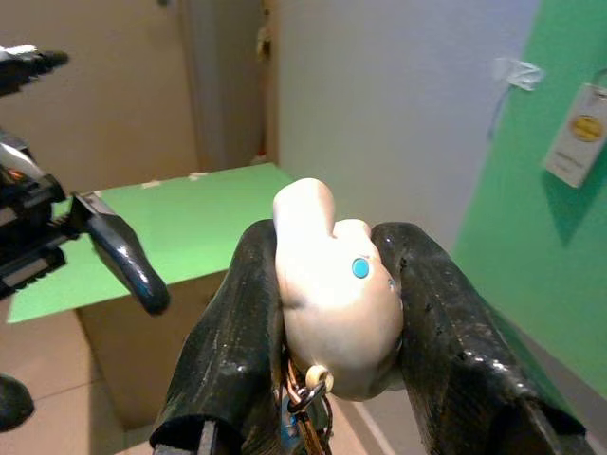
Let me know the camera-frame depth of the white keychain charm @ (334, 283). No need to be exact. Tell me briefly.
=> Maybe 70 millimeters.
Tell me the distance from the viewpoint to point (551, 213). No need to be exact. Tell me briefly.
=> Somewhere near 377 millimeters.
